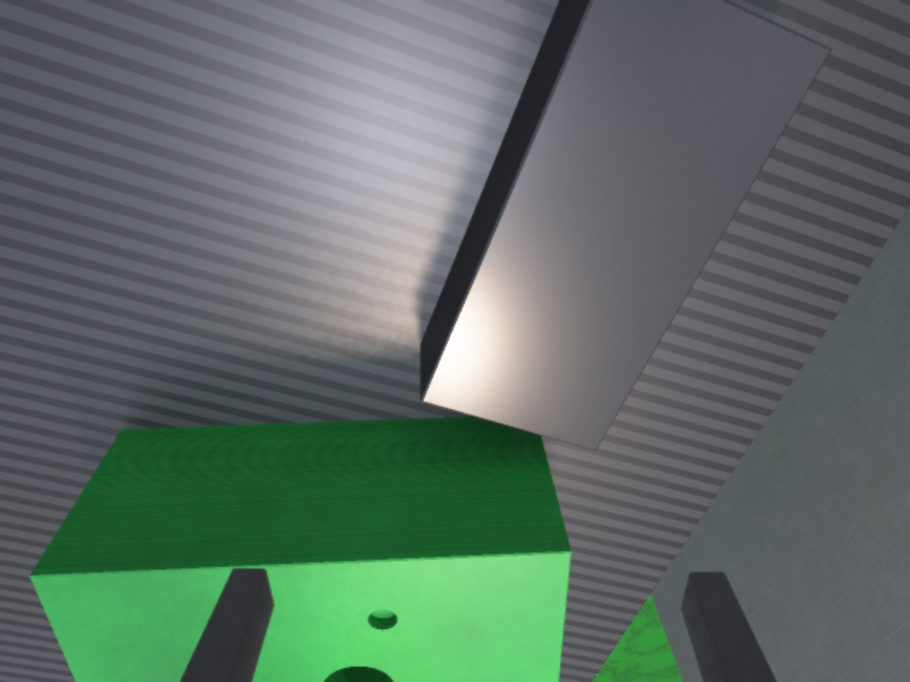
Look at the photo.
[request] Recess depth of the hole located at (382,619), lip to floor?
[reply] 0.5 centimetres
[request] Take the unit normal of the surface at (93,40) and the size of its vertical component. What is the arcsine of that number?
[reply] 90°
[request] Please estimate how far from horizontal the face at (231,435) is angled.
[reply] 90°
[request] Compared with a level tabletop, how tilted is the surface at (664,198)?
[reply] 0°
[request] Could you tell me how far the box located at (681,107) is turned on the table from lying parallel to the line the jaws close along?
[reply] 68°
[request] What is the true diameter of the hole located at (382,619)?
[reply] 1.0 centimetres
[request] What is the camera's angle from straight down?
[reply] 29°
